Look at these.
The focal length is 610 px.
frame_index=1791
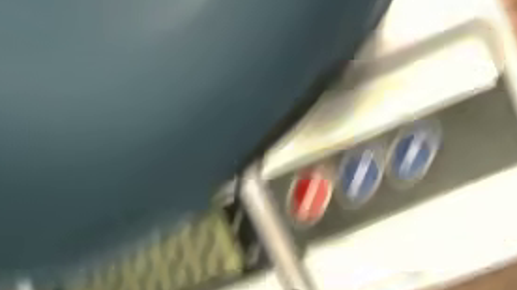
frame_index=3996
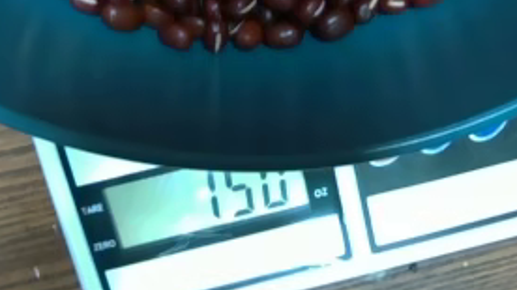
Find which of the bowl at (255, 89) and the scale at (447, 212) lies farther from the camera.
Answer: The scale
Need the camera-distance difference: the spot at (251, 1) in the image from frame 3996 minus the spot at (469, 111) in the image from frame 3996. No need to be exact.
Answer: About 46 millimetres
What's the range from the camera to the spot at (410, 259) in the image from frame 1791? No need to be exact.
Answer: About 161 millimetres
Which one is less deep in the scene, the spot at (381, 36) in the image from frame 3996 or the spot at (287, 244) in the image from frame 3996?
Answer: The spot at (381, 36) in the image from frame 3996
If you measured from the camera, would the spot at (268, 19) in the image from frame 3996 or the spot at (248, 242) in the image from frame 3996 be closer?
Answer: The spot at (268, 19) in the image from frame 3996
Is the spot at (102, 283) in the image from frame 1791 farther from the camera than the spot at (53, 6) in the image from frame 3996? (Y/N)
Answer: Y
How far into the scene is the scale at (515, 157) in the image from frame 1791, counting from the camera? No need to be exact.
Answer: About 152 millimetres
